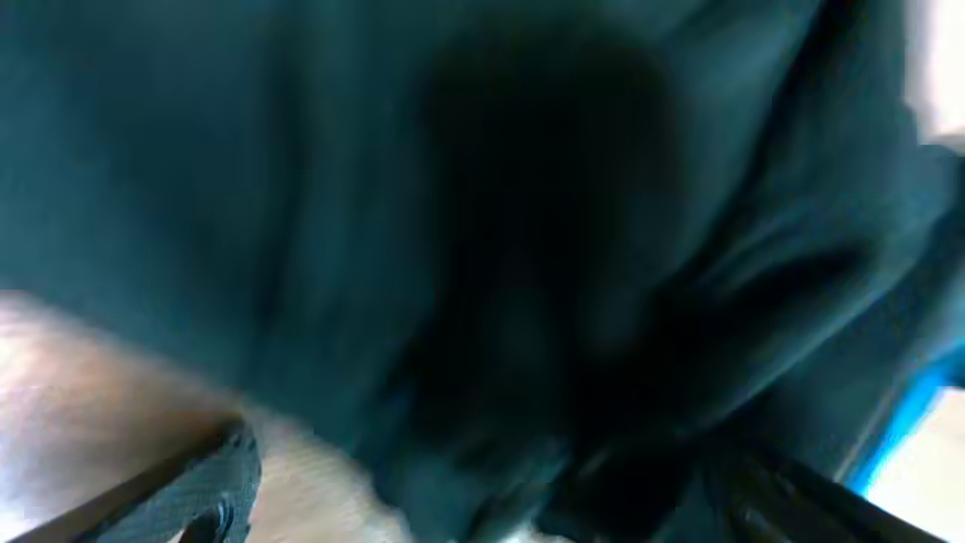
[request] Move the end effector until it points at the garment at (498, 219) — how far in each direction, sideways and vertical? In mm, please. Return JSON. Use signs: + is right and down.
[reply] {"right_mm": 4, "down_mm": -39}
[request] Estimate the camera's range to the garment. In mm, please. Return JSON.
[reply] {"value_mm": 96}
